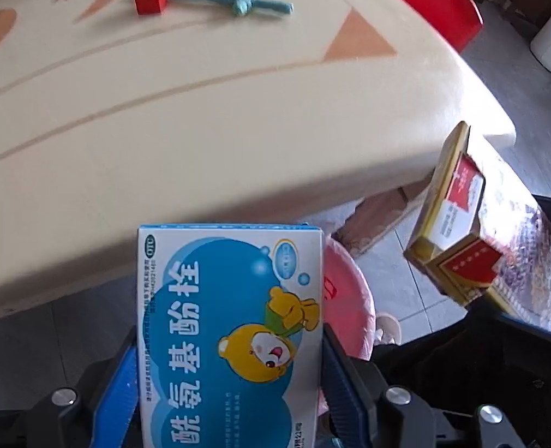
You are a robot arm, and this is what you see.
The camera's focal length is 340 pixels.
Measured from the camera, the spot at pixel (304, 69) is 28.7cm away.
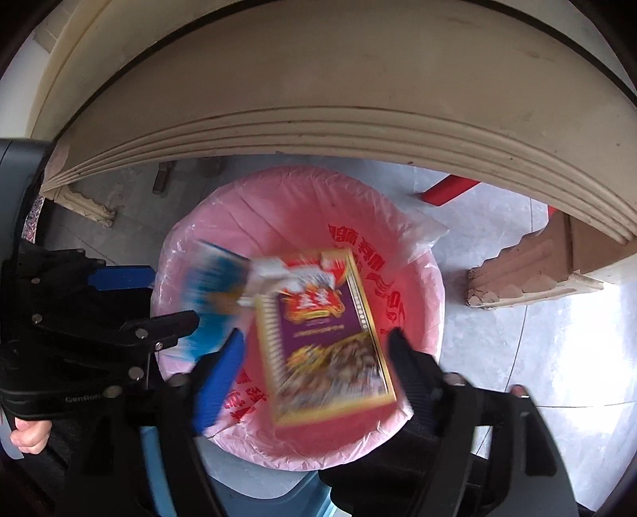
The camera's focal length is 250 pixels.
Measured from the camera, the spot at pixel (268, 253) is 31.7cm away.
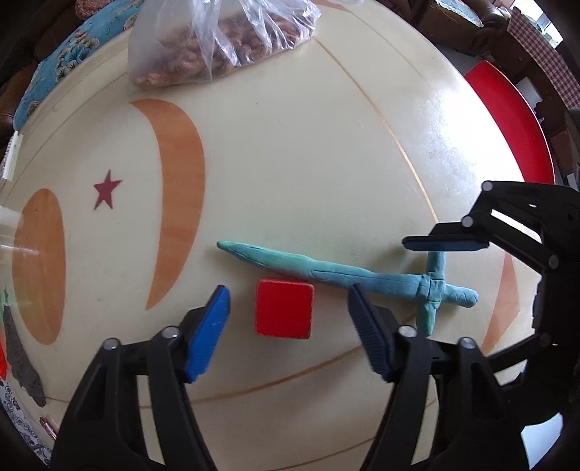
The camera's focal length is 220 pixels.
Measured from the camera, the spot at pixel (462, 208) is 15.3cm away.
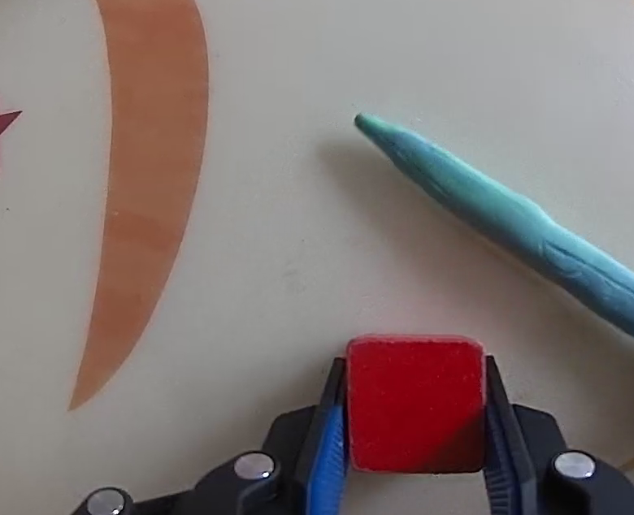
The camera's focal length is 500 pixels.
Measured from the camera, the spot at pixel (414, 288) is 13.1cm away.
